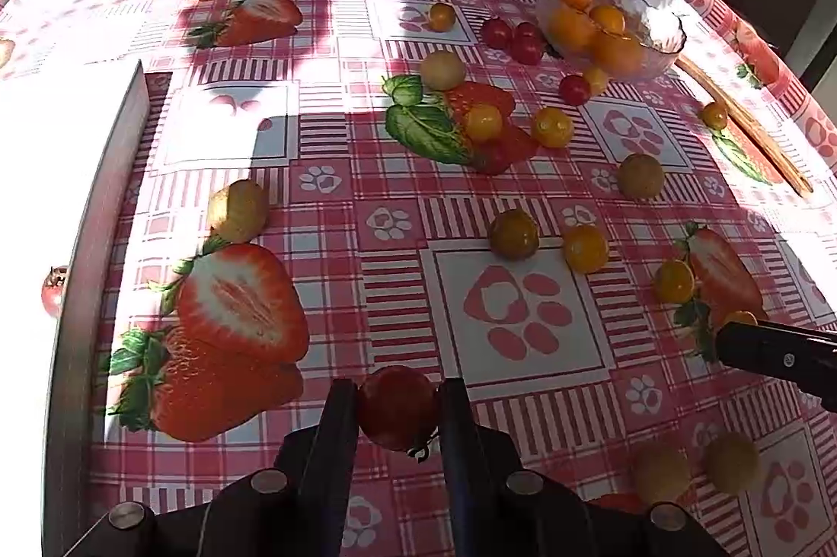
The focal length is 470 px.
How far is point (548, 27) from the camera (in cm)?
30.4
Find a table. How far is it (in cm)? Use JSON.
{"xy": [547, 209], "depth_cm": 22.6}
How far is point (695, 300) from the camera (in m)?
0.208
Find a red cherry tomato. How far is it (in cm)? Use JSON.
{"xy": [398, 407], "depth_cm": 11.1}
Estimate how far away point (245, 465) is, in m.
0.145
